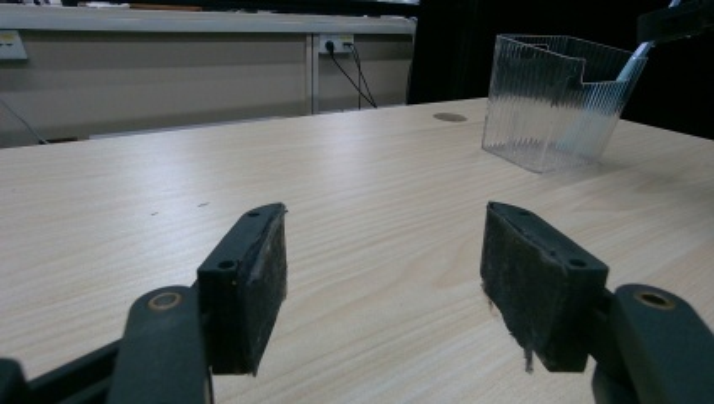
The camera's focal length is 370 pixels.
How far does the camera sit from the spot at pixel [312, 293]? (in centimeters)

Its depth is about 19.0 cm.

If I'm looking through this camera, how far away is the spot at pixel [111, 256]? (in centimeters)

Approximately 20.7 cm.

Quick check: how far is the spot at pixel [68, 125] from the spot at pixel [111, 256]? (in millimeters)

It comes to 1377 mm.

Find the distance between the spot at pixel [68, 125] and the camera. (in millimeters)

It's about 1247 mm away.

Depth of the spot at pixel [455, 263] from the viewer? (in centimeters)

Its depth is about 22.1 cm.

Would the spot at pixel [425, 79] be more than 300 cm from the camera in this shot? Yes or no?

No.

